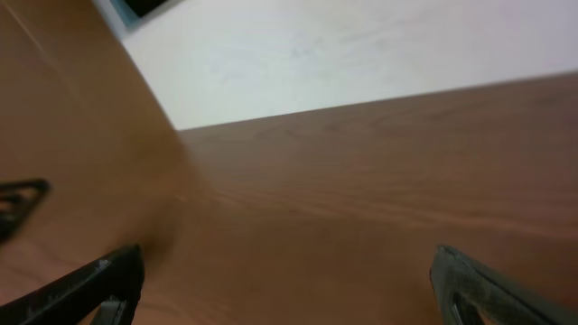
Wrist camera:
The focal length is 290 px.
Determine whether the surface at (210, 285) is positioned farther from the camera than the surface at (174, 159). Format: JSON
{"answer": false}
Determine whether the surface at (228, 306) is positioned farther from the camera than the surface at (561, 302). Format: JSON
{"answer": true}
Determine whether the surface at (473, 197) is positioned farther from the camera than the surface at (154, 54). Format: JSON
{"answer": false}
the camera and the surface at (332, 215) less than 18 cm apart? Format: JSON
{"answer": false}
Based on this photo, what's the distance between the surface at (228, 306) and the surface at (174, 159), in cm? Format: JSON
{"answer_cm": 56.3}
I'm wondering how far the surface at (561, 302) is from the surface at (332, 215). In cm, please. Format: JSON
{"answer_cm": 21.7}
